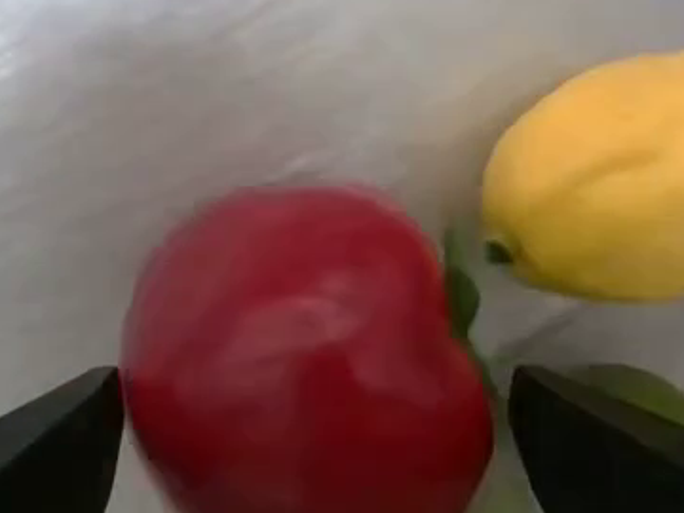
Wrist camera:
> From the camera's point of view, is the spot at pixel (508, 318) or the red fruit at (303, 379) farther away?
That would be the spot at pixel (508, 318).
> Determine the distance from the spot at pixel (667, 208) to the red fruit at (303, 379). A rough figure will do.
It comes to 85 millimeters.
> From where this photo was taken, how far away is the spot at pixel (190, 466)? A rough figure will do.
89 millimeters from the camera.
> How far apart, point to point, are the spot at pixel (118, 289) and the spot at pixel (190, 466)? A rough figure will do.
Roughly 62 millimeters in a straight line.
